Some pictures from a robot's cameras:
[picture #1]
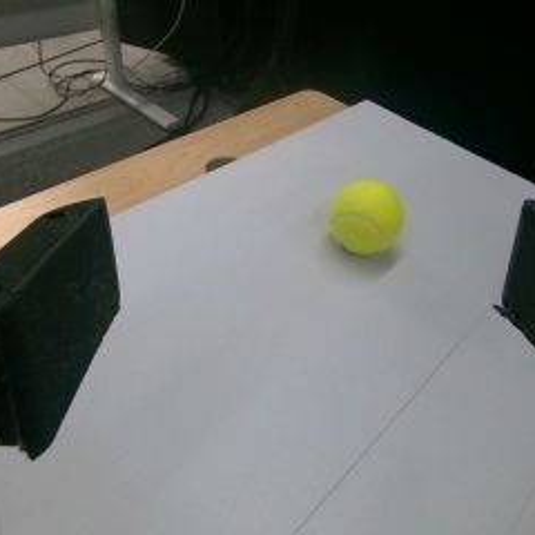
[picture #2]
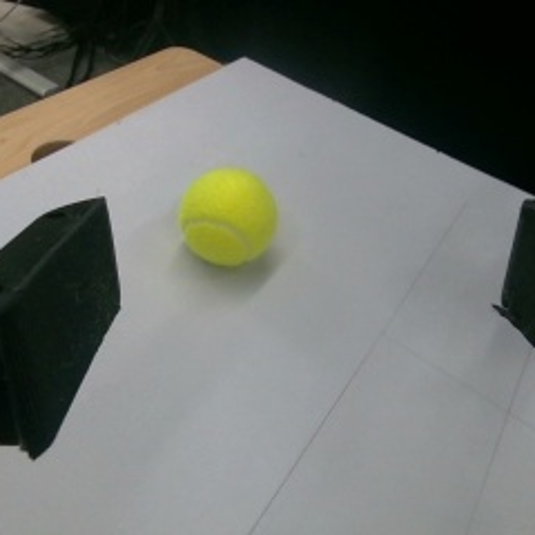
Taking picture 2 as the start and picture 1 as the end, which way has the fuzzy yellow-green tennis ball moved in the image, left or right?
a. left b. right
b. right
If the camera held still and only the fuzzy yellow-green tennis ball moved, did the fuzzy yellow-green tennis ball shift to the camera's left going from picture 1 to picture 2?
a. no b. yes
b. yes
